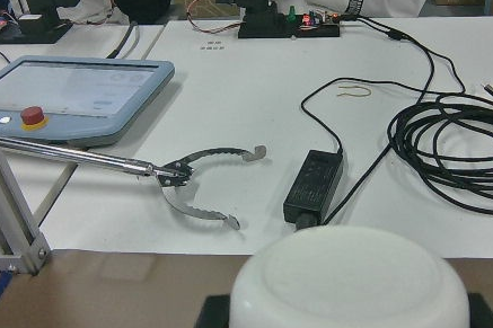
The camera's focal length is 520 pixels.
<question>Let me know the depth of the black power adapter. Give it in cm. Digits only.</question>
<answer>59</answer>
